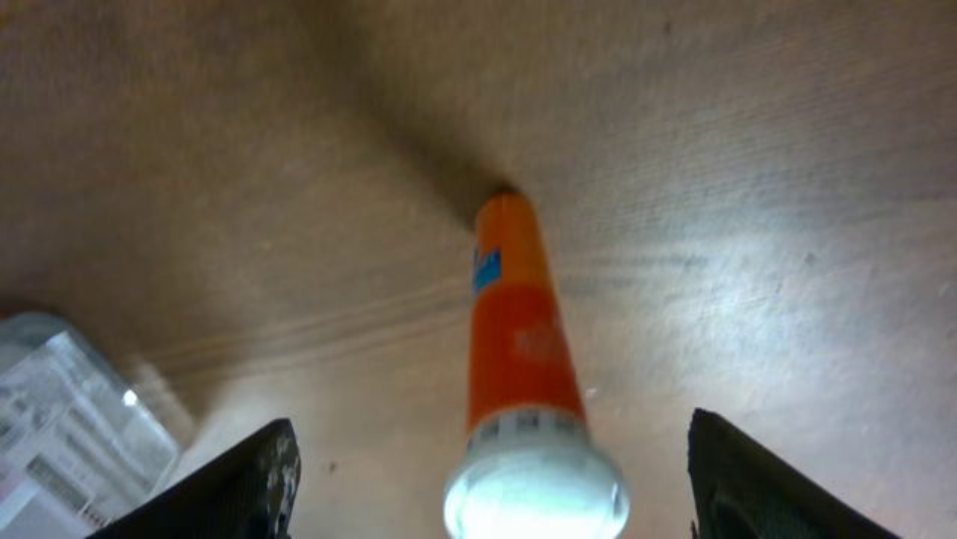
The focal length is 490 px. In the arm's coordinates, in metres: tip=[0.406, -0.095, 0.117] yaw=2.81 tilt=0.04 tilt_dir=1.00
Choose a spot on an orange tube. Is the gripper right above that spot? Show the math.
Orange tube: at (519, 367)
Where the gripper would land: (473, 446)
Gap right in the image ≈ 0.010 m
Gap up in the image ≈ 0.005 m
Image right, in the arm's axes = (cos(yaw), sin(yaw)) = (cos(2.81), sin(2.81)) = (-0.946, 0.326)
Image up, in the arm's axes = (-sin(yaw), cos(yaw)) = (-0.326, -0.946)
Move = gap right · image right + gap up · image up = 0.010 · (-0.946, 0.326) + 0.005 · (-0.326, -0.946) = (-0.011, -0.001) m
New position = tip + move = (0.406, -0.095) + (-0.011, -0.001) = (0.395, -0.096) m
Length of the move = √((-0.011)² + (-0.001)²) = 0.011 m
Lined up (within 0.02 m)? 0.011 < 0.02, so yes
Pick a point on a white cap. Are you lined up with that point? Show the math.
White cap: at (536, 487)
Where the gripper would land: (473, 446)
Gap right in the image ≈ 0.011 m
Gap up in the image ≈ -0.001 m
Image right, in the arm's axes = (cos(yaw), sin(yaw)) = (cos(2.81), sin(2.81)) = (-0.946, 0.326)
Image up, in the arm's axes = (-sin(yaw), cos(yaw)) = (-0.326, -0.946)
Move = gap right · image right + gap up · image up = 0.011 · (-0.946, 0.326) + (-0.001) · (-0.326, -0.946) = (-0.010, 0.005) m
New position = tip + move = (0.406, -0.095) + (-0.010, 0.005) = (0.396, -0.090) m
Length of the move = √((-0.010)² + 0.005²) = 0.011 m
Lined up (within 0.02 m)? 0.011 < 0.02, so yes
